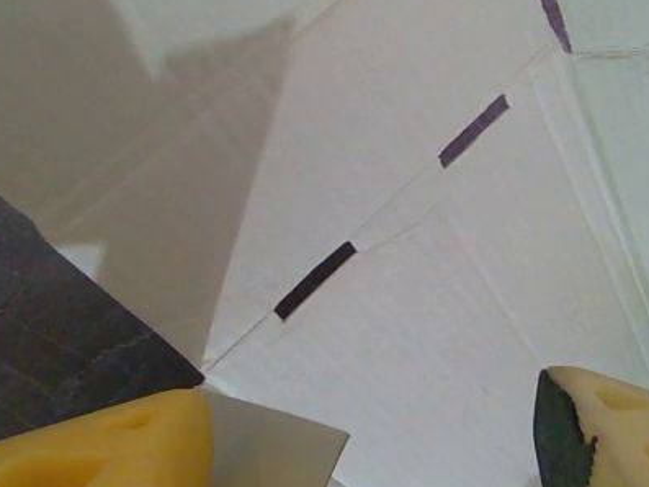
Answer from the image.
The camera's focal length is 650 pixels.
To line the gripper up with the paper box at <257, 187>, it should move 2.1 cm to the left and 1.6 cm up.
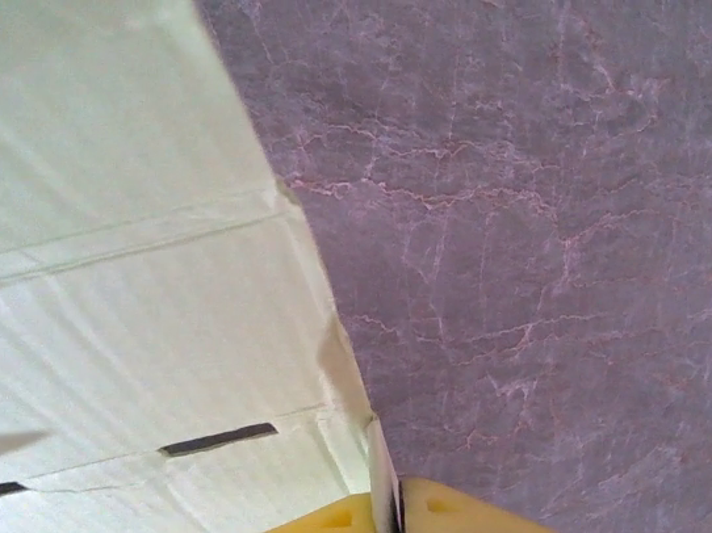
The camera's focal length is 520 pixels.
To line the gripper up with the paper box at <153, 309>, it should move 6.1 cm to the left and 1.7 cm up.
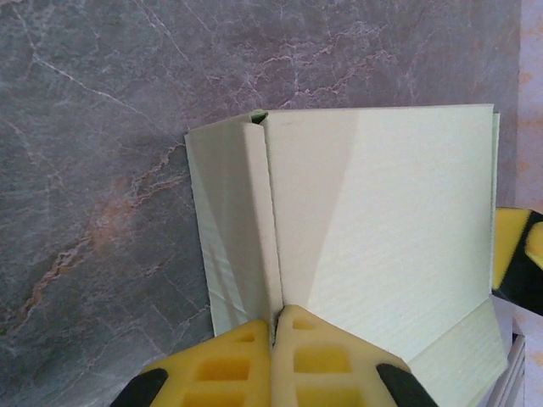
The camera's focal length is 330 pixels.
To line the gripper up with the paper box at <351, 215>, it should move 2.5 cm to the right and 2.2 cm up.
